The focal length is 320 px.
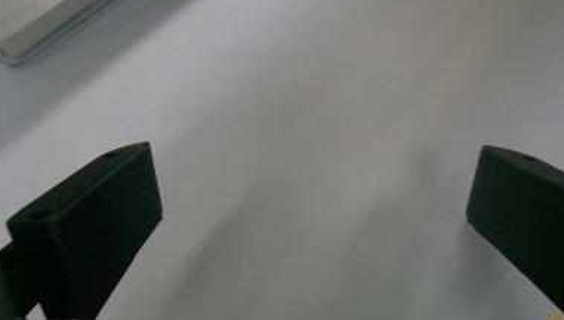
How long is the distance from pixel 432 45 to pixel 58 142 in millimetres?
180

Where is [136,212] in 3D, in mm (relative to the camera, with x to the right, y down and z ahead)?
(-38, 14, 84)

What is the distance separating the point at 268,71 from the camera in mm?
153

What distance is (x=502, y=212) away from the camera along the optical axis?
77mm

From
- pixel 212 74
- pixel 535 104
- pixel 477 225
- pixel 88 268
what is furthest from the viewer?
pixel 212 74

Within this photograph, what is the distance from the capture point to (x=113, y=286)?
0.247 feet

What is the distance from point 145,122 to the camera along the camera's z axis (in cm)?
14.9

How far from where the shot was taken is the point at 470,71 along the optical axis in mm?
137

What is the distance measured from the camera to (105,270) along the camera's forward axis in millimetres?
73

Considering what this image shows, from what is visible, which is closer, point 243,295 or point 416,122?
point 243,295

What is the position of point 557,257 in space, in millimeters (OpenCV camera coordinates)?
(56, 20, 63)

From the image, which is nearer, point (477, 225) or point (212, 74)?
point (477, 225)

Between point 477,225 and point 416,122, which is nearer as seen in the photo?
point 477,225

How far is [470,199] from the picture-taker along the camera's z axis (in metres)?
0.105

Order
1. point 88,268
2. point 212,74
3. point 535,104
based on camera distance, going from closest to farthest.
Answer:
point 88,268
point 535,104
point 212,74

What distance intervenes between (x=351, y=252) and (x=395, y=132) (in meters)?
0.052

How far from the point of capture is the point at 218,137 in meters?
0.140

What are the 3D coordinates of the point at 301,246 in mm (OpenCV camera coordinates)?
(7, 31, 115)

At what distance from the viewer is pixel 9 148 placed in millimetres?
154

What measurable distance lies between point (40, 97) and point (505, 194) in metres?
0.203

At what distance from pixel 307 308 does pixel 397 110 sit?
8.6 cm

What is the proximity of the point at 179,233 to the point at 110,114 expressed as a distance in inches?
2.85
